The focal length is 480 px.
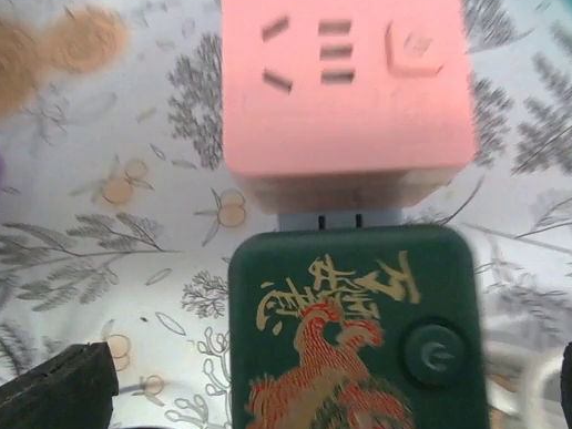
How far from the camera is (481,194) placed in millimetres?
192

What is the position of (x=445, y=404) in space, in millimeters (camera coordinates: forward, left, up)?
(100, -34, -40)

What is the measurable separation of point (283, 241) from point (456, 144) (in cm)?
4.6

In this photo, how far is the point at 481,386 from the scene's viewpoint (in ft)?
0.332

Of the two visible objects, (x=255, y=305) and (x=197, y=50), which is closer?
(x=255, y=305)

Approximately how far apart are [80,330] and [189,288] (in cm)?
4.4

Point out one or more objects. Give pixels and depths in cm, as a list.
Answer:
- dark green plug (353, 340): 10.3 cm
- pink socket cube (341, 52): 11.2 cm
- floral mat (563, 207): 18.9 cm

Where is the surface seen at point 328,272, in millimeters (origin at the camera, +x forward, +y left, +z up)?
(105, -9, -13)

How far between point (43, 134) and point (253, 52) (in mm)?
129

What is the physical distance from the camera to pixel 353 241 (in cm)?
10.6

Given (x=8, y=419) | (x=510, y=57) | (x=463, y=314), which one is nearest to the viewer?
(x=8, y=419)

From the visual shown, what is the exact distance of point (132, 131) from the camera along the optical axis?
203mm

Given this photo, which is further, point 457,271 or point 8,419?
point 457,271

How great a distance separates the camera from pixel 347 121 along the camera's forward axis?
0.110m

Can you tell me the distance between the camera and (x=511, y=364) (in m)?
0.174

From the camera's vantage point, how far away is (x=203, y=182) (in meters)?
0.198

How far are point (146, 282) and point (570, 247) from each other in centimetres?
17.1

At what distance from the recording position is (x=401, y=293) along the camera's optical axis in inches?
4.08
